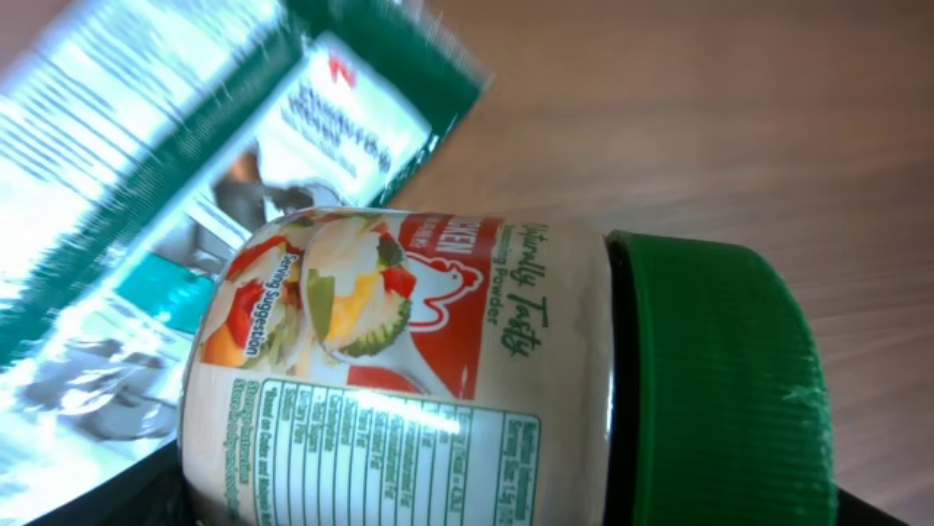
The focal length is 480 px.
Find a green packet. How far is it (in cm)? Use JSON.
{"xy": [212, 116], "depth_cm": 19.4}
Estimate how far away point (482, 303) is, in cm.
7.0
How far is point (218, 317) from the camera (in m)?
0.075
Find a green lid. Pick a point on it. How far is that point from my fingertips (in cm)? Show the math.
Where the fingertips would meet: at (463, 431), depth: about 9.5 cm
Green lid: at (734, 462), depth: about 6.0 cm
Ahead = object depth - fingertip depth = 6.0 - 9.5 = -3.5 cm
Right of the fingertips: about 3.5 cm
Down from the fingertips: about -0.8 cm
Straight-line distance = sqrt(ahead^2 + right^2 + down^2) = sqrt((-3.5)^2 + 3.5^2 + (-0.8)^2) = 5.0 cm
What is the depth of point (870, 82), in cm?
32.7
